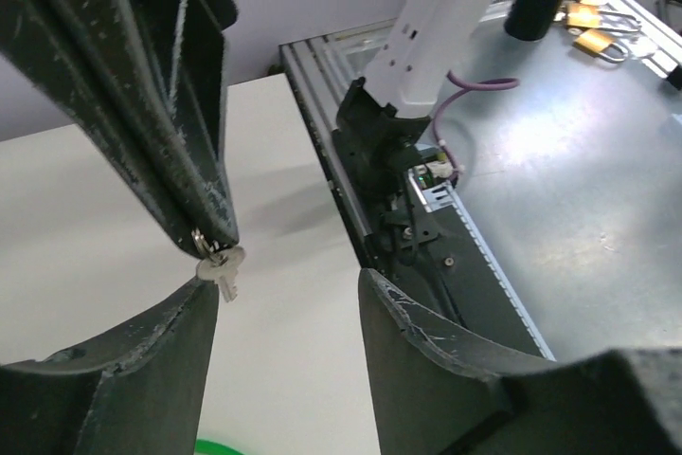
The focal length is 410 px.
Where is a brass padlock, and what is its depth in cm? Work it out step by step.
Pixel: (594, 42)
Edges: (580, 34), (626, 57)
Span in the image = √((626 − 580)² + (57 − 34)²) = 51 px
Physical span ≈ 7.4 cm
Distance from the camera = focal length × physical span ÷ span in the image = 410 × 7.4 ÷ 51 = 59.5 cm
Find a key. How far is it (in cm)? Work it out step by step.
Pixel: (217, 267)
Edges: (197, 266), (236, 275)
Span in the image = √((236 − 197)² + (275 − 266)²) = 40 px
Physical span ≈ 1.2 cm
Distance from the camera = focal length × physical span ÷ span in the image = 410 × 1.2 ÷ 40 = 12.3 cm
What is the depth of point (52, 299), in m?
0.478
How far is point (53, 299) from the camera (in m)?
0.478
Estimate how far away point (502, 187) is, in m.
0.513
